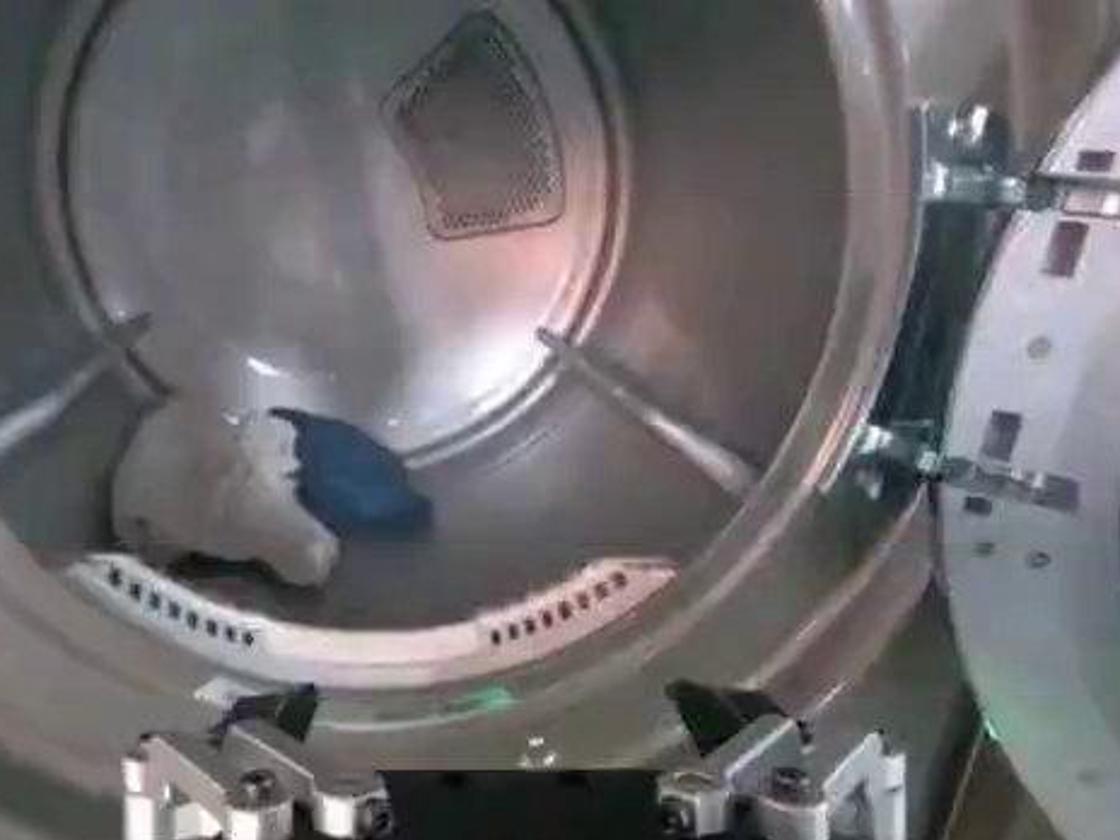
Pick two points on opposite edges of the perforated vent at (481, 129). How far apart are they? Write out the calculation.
Physical span ≈ 1.4 cm
Endpoints: (407, 160), (546, 104)
Span in the image = √((546 − 407)² + (160 − 104)²) = 150 px
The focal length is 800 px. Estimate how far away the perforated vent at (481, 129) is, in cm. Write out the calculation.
Depth = focal length × physical span ÷ span in the image = 800 × 1.4 ÷ 150 = 7.5 cm
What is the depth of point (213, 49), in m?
0.072
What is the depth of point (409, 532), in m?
0.070
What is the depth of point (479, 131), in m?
0.076
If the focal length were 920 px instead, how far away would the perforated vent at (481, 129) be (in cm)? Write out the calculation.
Depth = focal length × physical span ÷ span in the image = 920 × 1.4 ÷ 150 = 8.6 cm
